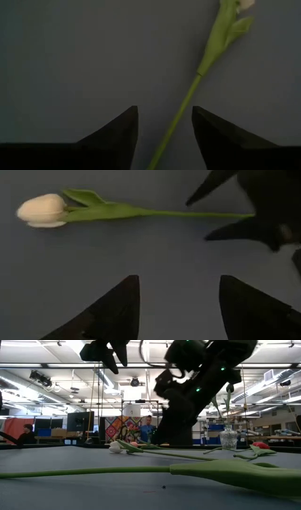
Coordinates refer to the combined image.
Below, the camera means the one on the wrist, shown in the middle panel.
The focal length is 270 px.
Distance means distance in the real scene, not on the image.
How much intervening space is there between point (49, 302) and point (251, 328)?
25.8cm

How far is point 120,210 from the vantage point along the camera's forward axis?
290mm

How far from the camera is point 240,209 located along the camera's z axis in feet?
1.074

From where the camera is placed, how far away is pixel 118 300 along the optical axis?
81 mm

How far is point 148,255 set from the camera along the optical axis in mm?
310

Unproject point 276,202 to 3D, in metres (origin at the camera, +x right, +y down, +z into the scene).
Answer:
(0.085, -0.035, 0.174)

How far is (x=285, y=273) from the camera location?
33.8 cm

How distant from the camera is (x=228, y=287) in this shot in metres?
0.093

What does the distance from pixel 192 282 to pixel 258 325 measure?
247 millimetres

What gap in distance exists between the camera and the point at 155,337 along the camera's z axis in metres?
0.312

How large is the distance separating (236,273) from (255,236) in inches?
3.52

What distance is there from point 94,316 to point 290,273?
0.332 metres

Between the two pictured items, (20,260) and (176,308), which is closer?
(20,260)

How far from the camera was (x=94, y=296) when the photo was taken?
0.300 metres

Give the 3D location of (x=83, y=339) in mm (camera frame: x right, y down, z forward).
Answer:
(-15, 18, 59)
